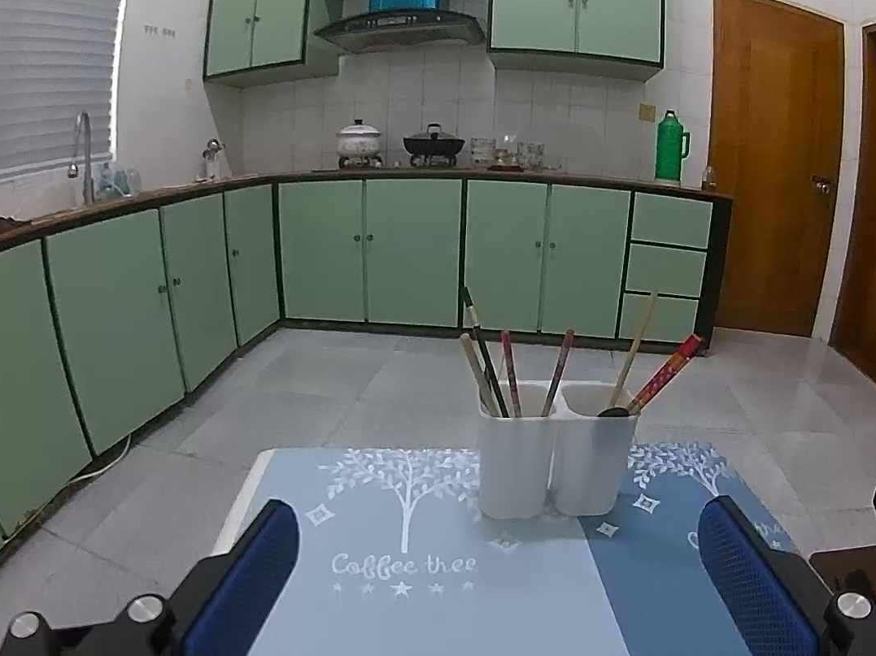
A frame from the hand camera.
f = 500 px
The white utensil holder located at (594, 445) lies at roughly 45.9 centimeters from the camera.
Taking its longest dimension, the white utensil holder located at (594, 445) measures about 13.9 centimeters.
